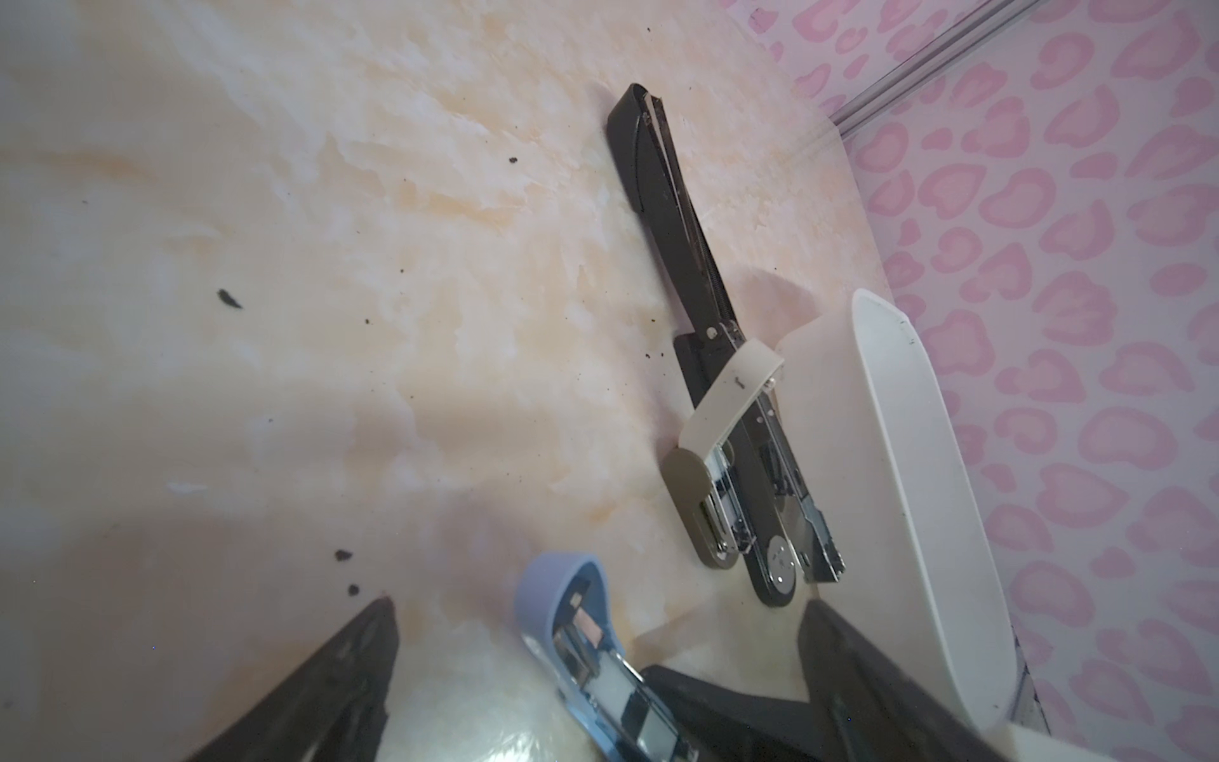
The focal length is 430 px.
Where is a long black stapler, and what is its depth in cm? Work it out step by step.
Location: (730, 469)
Opposite edges: (624, 94), (778, 606)
Span in pixels = √((778 - 624)² + (606 - 94)²) = 535 px
Physical span ≈ 28.3 cm
Distance from the camera = focal length × physical span / span in pixels = 430 × 28.3 / 535 = 22.7 cm
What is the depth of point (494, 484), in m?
0.155
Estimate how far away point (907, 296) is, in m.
0.652
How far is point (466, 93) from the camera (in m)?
0.198
